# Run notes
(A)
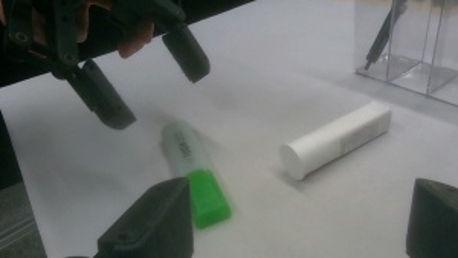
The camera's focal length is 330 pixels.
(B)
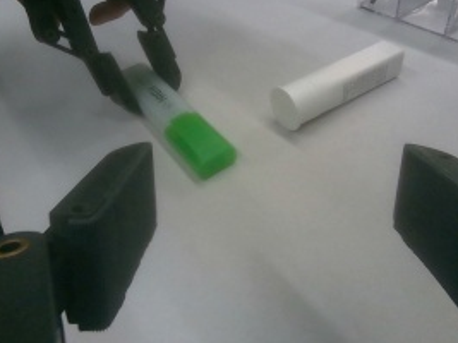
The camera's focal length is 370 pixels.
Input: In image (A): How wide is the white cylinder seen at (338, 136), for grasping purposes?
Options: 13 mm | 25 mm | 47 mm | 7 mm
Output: 25 mm
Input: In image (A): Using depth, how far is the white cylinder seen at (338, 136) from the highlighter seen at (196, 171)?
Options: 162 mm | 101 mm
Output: 101 mm
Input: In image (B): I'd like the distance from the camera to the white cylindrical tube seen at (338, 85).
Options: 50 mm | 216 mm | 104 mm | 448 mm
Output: 216 mm
